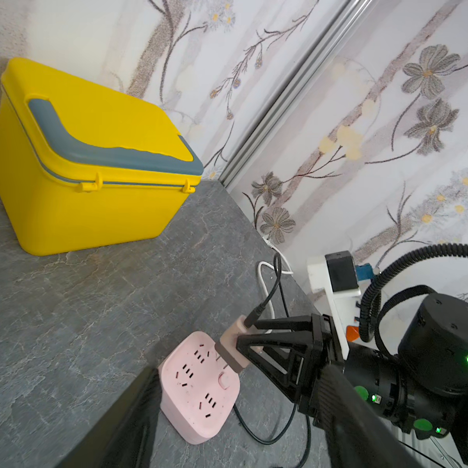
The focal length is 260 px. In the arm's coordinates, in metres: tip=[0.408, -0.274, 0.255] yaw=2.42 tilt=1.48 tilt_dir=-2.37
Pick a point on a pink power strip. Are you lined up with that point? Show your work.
Pink power strip: pixel (200, 384)
Going straight down, the gripper lands: below the picture
Gap right in the picture ≈ 0.105 m
Gap up in the picture ≈ 0.119 m
Picture right, in the arm's axes = (cos(yaw), sin(yaw)) = (cos(2.42), sin(2.42)) = (-0.751, 0.661)
Picture up, in the arm's axes = (-sin(yaw), cos(yaw)) = (-0.661, -0.751)
Move = gap right * picture right + gap up * picture up = 0.105 * (-0.751, 0.661) + 0.119 * (-0.661, -0.751) = (-0.158, -0.020) m
Goal = tip + move = (0.408, -0.274) + (-0.158, -0.020) = (0.250, -0.294) m
Length of the move = sqrt((-0.158)^2 + (-0.020)^2) = 0.159 m
Lined up (within 0.02 m)? 0.159 >= 0.02, so no
